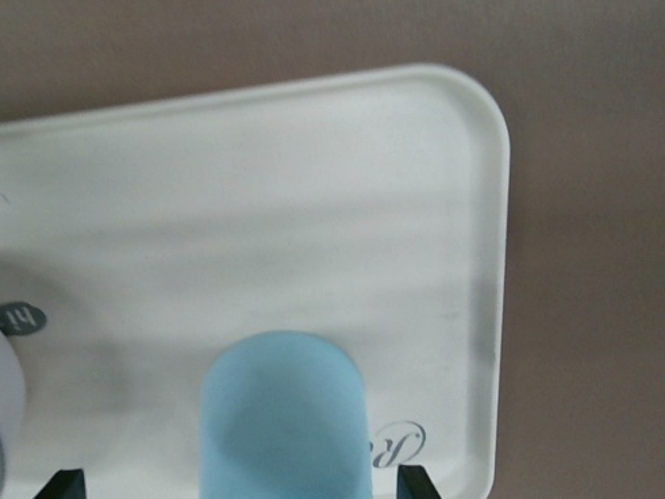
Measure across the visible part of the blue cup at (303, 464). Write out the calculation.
True span ≈ 6.0 cm
Edges: (200, 464), (371, 464)
Span in pixels = 371 - 200 = 171 px
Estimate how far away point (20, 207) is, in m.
0.20
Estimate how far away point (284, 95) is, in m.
0.18
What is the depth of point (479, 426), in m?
0.25
